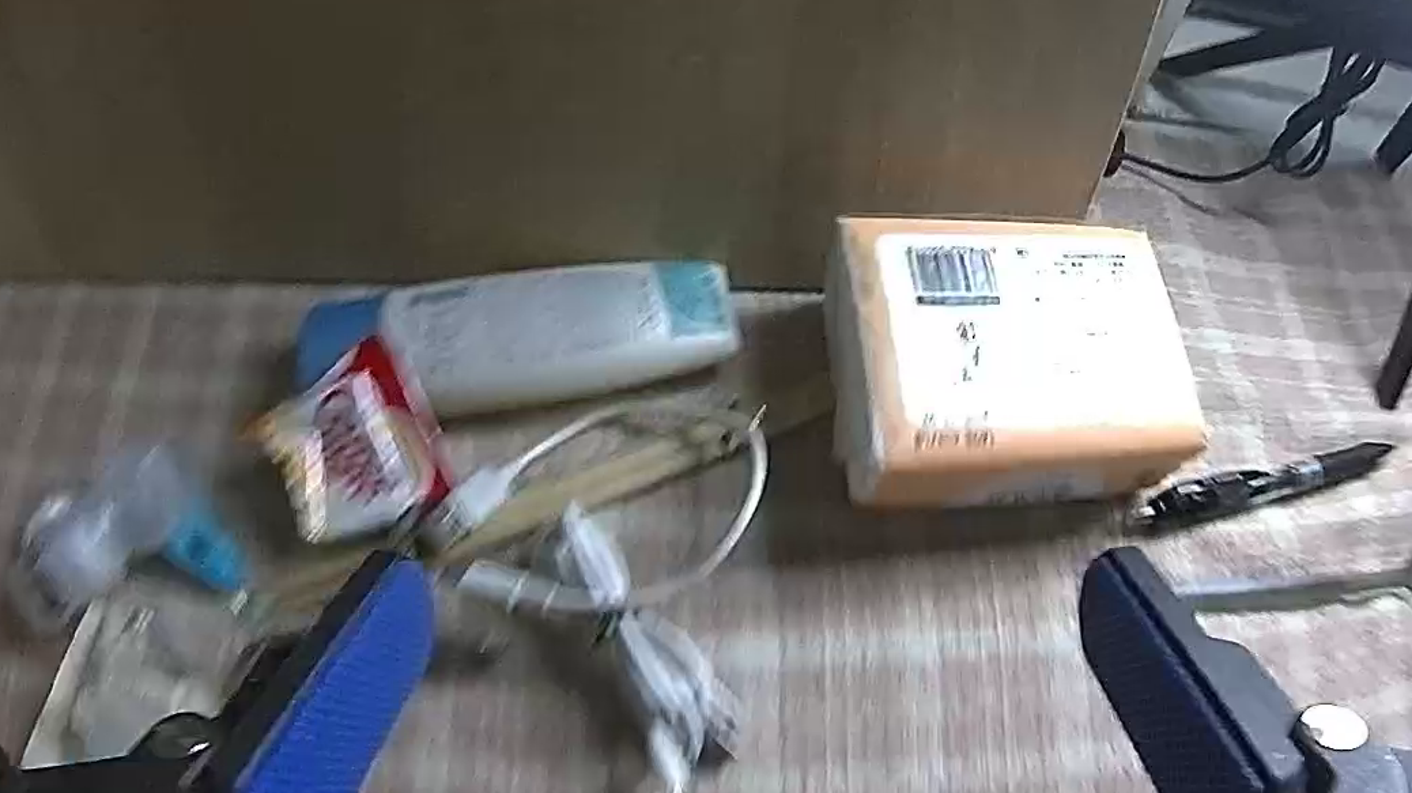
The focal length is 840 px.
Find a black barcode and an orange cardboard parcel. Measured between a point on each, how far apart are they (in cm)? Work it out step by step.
Black barcode: at (956, 272), depth ≈ 25.1 cm
Orange cardboard parcel: at (1008, 381), depth ≈ 23.6 cm
Offset across the image ≈ 3.4 cm
Depth offset = 25.1 − 23.6 = 1.5 cm
Total distance = √(offset across the image² + depth offset²) = √(3.4² + 1.5²) = 3.7 cm
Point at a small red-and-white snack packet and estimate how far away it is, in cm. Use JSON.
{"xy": [355, 444], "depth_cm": 22.7}
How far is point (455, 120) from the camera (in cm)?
22.5
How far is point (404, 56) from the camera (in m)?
0.206
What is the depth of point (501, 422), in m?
0.262
